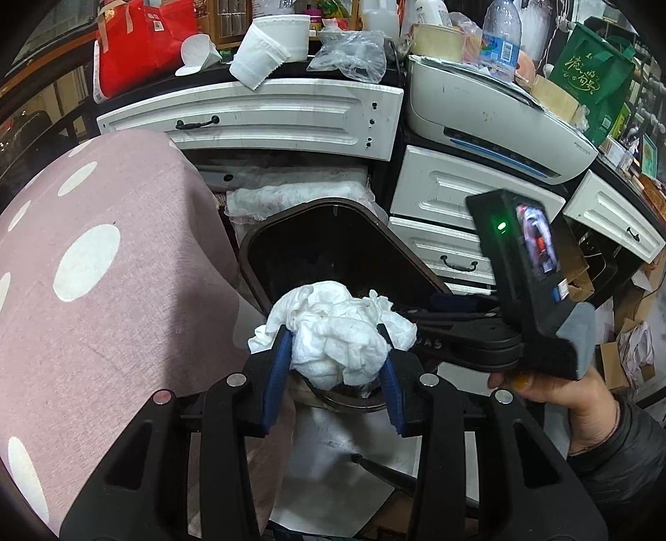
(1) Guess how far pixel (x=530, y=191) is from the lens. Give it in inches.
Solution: Pixel (x=530, y=191) lies at roughly 16.4 inches from the camera.
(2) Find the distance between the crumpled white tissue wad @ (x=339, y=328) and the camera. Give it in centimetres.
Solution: In this image, the depth of the crumpled white tissue wad @ (x=339, y=328) is roughly 9.9 centimetres.
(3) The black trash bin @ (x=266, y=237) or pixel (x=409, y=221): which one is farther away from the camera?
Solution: For the black trash bin @ (x=266, y=237) versus pixel (x=409, y=221), the deeper object is pixel (x=409, y=221).
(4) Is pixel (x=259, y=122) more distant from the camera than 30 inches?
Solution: no
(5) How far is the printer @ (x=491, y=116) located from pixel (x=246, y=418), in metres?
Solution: As the crow flies, the printer @ (x=491, y=116) to pixel (x=246, y=418) is 0.469 metres.
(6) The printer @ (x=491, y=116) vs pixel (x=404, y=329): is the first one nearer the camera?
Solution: no
